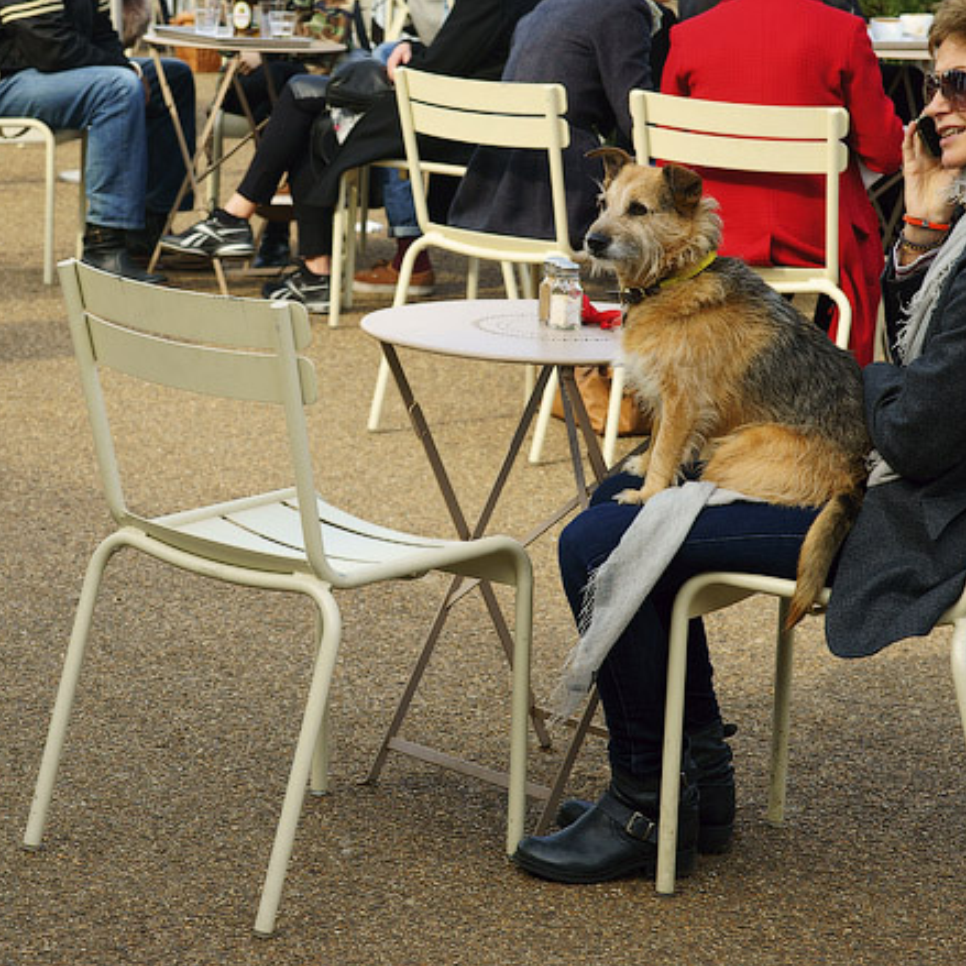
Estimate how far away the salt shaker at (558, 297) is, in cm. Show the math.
Opposite edges: (560, 255), (560, 330)
Actual size ≈ 12.9 cm
Size in pixels = 330 - 255 = 75 px
Focal length ≈ 2110 px
Distance from the camera = focal length × actual size / size in pixels = 2110 × 12.9 / 75 = 362.9 cm
